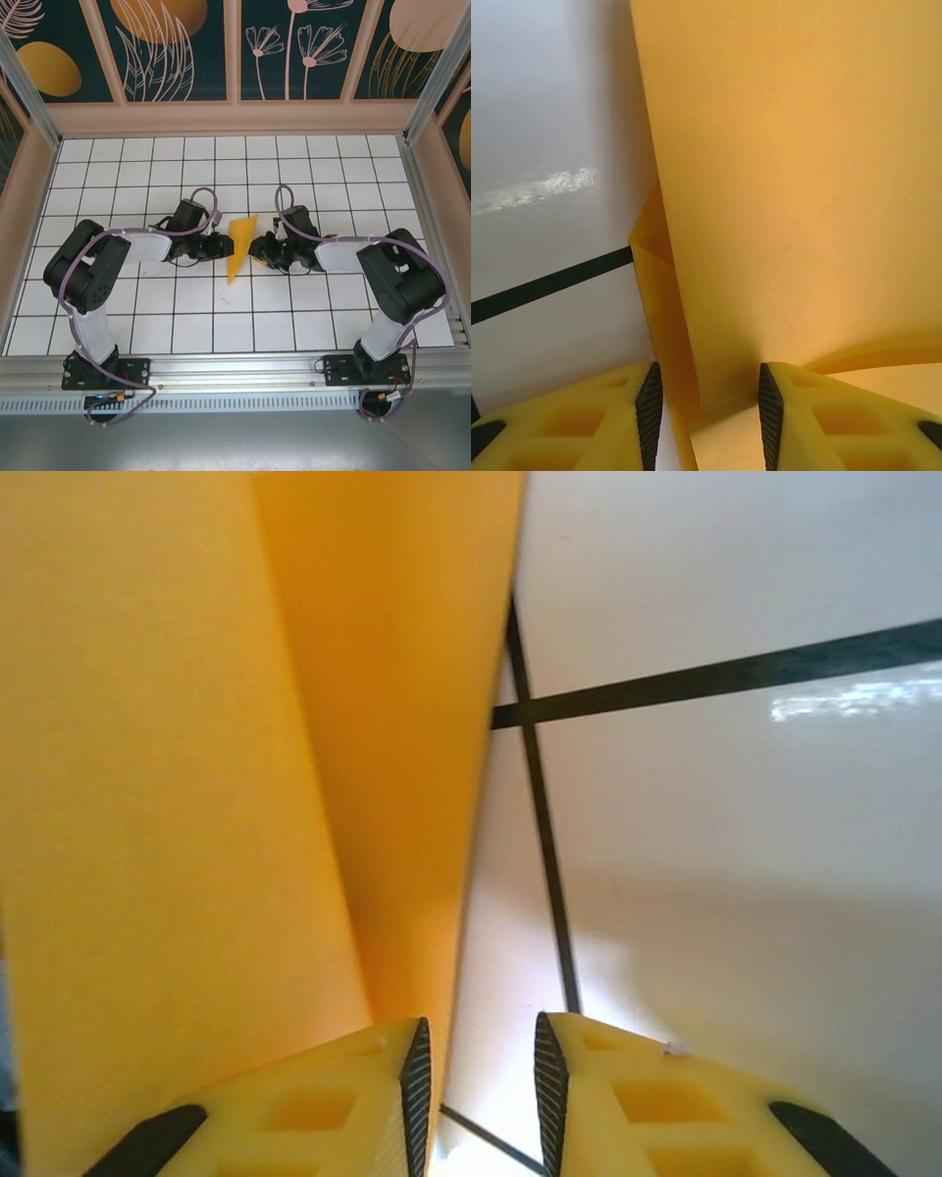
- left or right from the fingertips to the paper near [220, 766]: Left
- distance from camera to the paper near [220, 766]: 90 millimetres
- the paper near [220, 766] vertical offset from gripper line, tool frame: Up by 41 millimetres
